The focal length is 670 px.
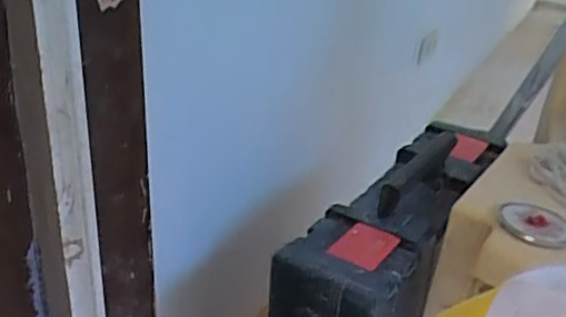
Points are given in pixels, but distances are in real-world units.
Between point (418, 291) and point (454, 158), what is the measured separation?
289 mm

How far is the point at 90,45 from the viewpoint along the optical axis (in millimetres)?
474

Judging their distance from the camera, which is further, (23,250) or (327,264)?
(327,264)

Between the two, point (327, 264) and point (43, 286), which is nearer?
point (43, 286)

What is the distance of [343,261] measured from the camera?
80.2 cm

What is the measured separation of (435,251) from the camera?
0.905m

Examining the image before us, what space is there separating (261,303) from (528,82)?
73.1cm

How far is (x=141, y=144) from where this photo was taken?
1.937 ft

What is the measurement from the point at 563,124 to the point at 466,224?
0.338 metres

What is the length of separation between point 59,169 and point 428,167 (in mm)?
648

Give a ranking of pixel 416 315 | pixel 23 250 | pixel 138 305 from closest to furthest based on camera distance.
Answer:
pixel 23 250
pixel 138 305
pixel 416 315

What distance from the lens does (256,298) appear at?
144.6 cm

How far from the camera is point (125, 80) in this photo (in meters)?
0.542

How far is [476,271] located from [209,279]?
1.974 ft

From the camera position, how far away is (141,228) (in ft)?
2.057

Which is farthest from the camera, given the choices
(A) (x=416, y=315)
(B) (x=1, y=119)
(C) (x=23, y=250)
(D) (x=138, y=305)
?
(A) (x=416, y=315)

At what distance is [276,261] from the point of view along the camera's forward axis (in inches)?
32.07

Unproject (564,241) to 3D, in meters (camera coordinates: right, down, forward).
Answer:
(0.343, 0.102, 0.807)

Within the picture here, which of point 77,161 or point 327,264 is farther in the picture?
point 327,264

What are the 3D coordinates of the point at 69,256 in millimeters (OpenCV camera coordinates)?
(-163, 75, 513)

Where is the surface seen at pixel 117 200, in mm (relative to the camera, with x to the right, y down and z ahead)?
(-144, 37, 582)

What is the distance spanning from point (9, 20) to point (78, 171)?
4.75 inches

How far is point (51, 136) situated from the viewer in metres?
0.459
